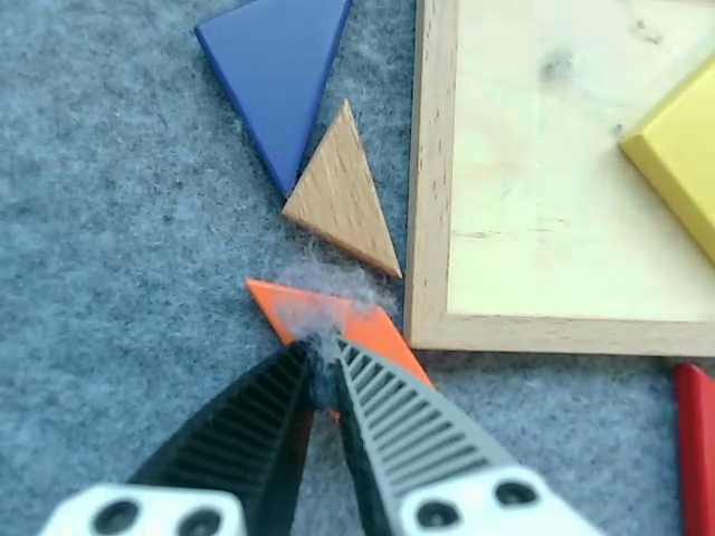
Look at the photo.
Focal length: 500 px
> Seen from the camera, which is farther off, the spot at pixel (172, 76) or the spot at pixel (182, 493)?
spot at pixel (172, 76)
> camera to the spot at pixel (502, 112) distance pls
In inches, please. Round it.
5
> does the spot at pixel (426, 421) sit closer to the lens than the spot at pixel (470, 392) does
Answer yes or no.
Yes
